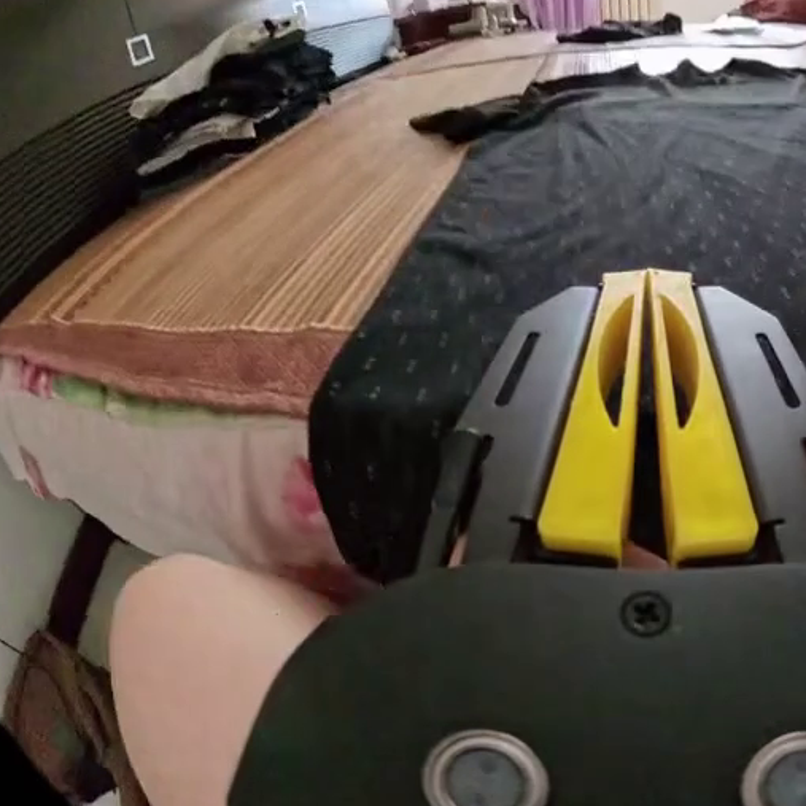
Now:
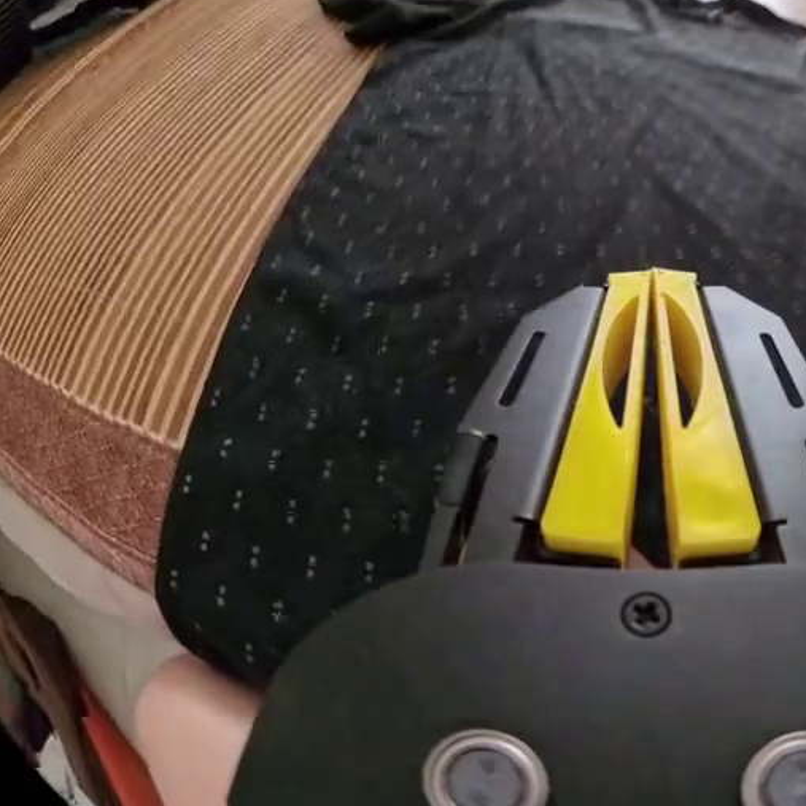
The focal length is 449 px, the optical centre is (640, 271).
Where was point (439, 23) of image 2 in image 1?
[510, 118]
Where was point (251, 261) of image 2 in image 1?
[406, 244]
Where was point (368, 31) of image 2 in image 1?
[458, 132]
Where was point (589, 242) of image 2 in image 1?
[643, 201]
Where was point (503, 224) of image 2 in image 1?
[582, 202]
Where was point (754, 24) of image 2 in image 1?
[754, 77]
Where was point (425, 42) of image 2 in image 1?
[503, 131]
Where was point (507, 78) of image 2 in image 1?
[569, 140]
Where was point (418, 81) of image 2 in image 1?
[505, 151]
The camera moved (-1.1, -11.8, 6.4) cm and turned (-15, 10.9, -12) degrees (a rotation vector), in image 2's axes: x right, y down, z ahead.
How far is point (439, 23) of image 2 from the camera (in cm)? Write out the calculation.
Match in image 1: (510, 118)
Lens distortion: too large to triangulate
Depth by eye ≈ 33.1 cm
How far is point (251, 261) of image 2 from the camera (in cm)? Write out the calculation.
Match in image 1: (406, 244)
Lens distortion: too large to triangulate
Depth by eye ≈ 16.2 cm
